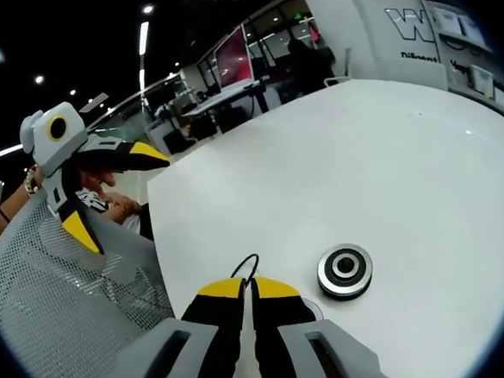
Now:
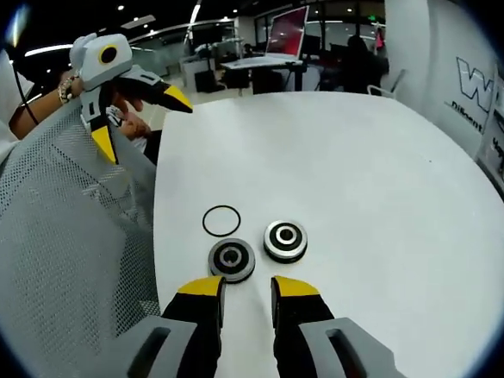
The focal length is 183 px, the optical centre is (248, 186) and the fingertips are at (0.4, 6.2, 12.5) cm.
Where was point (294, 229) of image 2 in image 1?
[353, 255]
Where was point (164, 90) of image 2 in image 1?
[129, 150]
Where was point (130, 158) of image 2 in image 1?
[121, 242]
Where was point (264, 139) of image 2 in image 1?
[258, 168]
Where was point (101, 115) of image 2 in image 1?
[68, 200]
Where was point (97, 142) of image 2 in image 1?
[71, 233]
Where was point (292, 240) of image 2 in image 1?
[355, 269]
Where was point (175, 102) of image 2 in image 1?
[145, 159]
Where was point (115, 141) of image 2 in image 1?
[94, 226]
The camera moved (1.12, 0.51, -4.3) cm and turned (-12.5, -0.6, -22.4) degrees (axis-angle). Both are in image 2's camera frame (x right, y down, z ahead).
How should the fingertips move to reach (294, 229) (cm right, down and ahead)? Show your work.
Match in image 1: (353, 255)
Lens distortion: too large to triangulate
Depth by eye ≈ 16.5 cm
Right of the camera ≈ 4.3 cm
Down from the camera ≈ 4.1 cm
Offset = (right, down, depth) − fingertips = (4.3, 4.1, 16.5) − (0.4, 6.2, 12.5) = (3.9, -2.1, 4.0) cm
Is that point where the fingertips would close? no
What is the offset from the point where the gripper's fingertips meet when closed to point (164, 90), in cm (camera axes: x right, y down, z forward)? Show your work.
Match in image 1: (129, 150)
Lens distortion: too large to triangulate
Depth by eye ≈ 19.1 cm
Right of the camera ≈ -10.7 cm
Down from the camera ≈ -12.3 cm
Offset = (right, down, depth) − fingertips = (-10.7, -12.3, 19.1) − (0.4, 6.2, 12.5) = (-11.1, -18.5, 6.6) cm
Is that point where the fingertips would close? no
